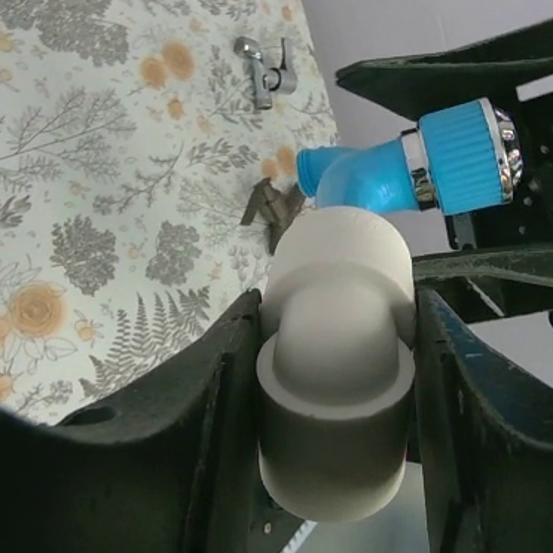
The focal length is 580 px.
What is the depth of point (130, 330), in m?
0.48
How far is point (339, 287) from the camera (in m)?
0.12
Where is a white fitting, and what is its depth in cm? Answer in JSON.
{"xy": [338, 308], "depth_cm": 11.9}
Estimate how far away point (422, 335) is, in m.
0.11
